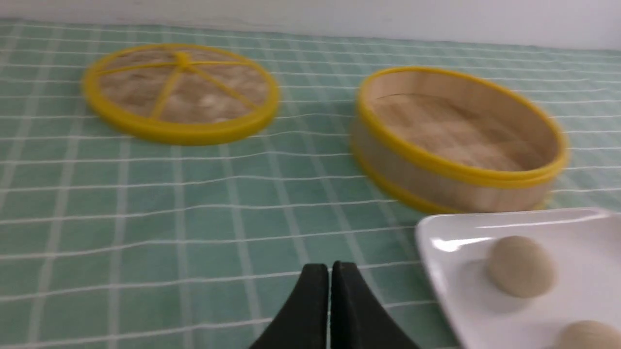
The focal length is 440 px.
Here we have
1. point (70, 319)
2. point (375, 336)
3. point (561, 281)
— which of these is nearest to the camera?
point (375, 336)

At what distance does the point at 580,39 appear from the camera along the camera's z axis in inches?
35.48

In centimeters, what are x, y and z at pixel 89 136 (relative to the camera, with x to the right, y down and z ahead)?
(-22.2, -4.3, 44.0)

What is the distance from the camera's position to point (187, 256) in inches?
13.61

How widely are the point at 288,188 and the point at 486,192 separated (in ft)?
0.600

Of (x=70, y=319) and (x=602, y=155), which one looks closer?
(x=70, y=319)

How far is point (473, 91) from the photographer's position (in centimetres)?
55.8

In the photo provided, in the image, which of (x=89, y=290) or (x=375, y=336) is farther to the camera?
(x=89, y=290)

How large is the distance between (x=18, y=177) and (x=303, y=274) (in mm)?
380

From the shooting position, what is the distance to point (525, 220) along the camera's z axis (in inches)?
16.42

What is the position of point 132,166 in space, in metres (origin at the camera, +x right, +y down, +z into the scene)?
(-0.171, -0.013, 0.416)

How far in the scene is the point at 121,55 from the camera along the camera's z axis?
0.513 meters

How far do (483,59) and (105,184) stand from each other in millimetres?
649

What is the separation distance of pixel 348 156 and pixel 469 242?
0.512 feet

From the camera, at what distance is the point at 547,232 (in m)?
0.418

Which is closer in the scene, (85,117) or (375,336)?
(375,336)

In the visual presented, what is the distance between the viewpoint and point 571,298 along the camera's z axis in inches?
14.23

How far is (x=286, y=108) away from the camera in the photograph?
1.765 feet

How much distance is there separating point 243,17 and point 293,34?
8.5 cm

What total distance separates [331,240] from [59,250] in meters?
0.213

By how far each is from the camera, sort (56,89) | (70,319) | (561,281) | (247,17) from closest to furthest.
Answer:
(70,319) → (561,281) → (56,89) → (247,17)

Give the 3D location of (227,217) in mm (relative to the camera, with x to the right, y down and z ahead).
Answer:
(-74, 33, 384)

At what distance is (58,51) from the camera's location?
561mm
